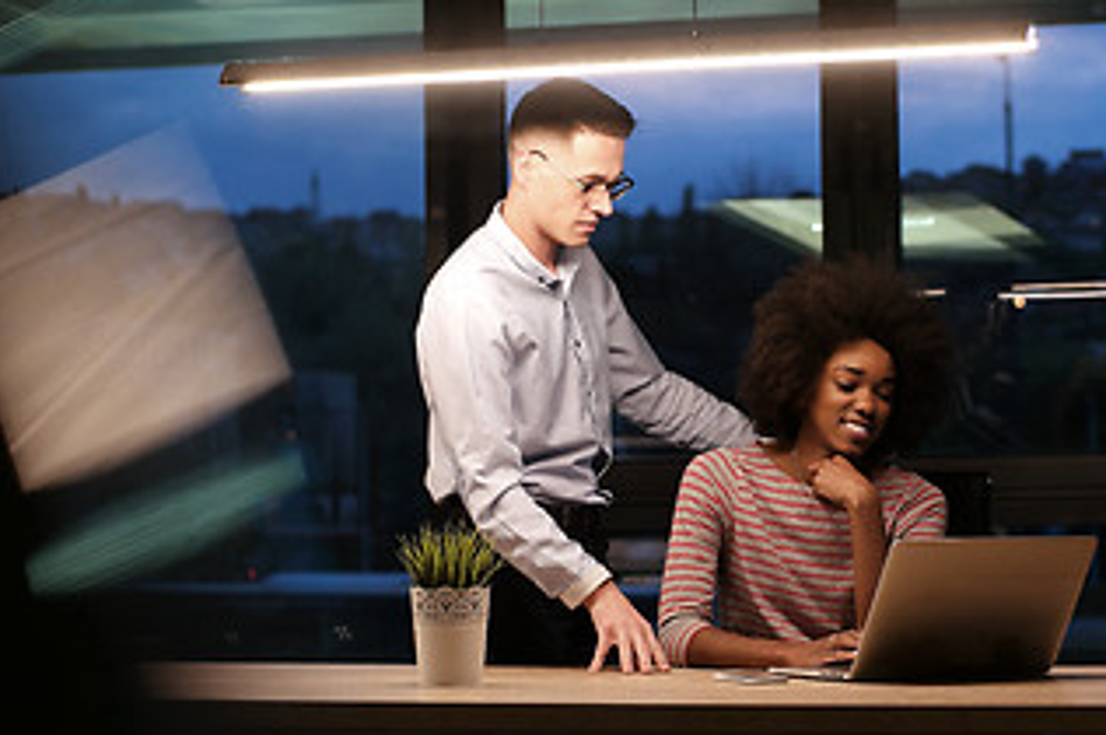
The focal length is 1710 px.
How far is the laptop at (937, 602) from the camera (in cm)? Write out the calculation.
Opposite edges: (773, 672), (1053, 665)
Real span ≈ 33.1 cm
Span in pixels = √((1053 - 773)² + (672 - 665)²) = 280 px
Distance from the camera = focal length × real span / span in pixels = 1710 × 33.1 / 280 = 202.1 cm
